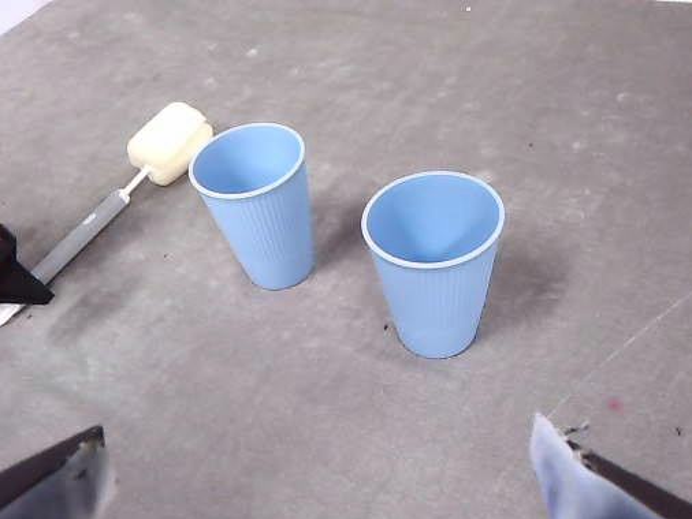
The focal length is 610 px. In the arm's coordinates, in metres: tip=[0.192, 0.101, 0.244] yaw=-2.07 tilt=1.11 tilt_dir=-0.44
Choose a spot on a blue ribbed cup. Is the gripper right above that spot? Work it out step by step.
Blue ribbed cup: at (434, 224)
Where the gripper would land: below the image
Offset right in the image ≈ 0.053 m
Offset up in the image ≈ 0.252 m
Image right, in the arm's axes = (cos(yaw), sin(yaw)) = (cos(-2.07), sin(-2.07)) = (-0.479, -0.878)
Image up, in the arm's axes = (-sin(yaw), cos(yaw)) = (0.878, -0.479)
Move = offset right · image right + offset up · image up = 0.053 · (-0.479, -0.878) + 0.252 · (0.878, -0.479) = (0.196, -0.167) m
New position = tip + move = (0.192, 0.101) + (0.196, -0.167) = (0.388, -0.066) m
Distance to move = √(0.196² + (-0.167)²) = 0.257 m
Lined up (within 0.02 m)? 0.257 ≥ 0.02, so no
